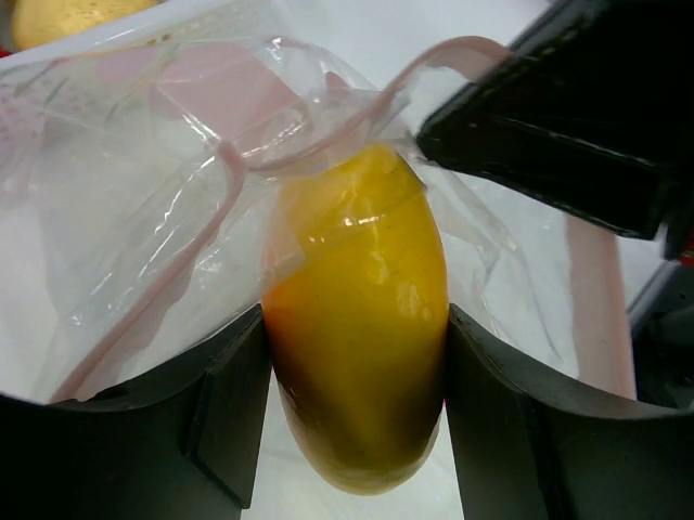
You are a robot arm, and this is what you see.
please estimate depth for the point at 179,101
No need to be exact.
31 centimetres.
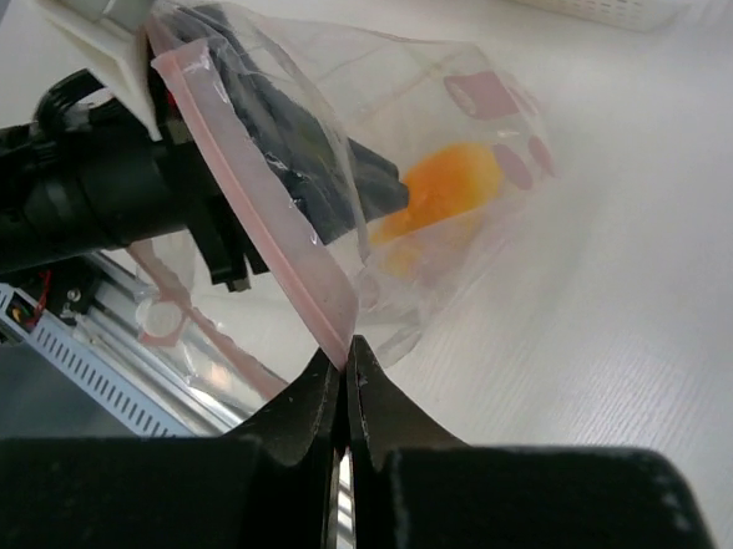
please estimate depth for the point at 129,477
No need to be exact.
3 centimetres.
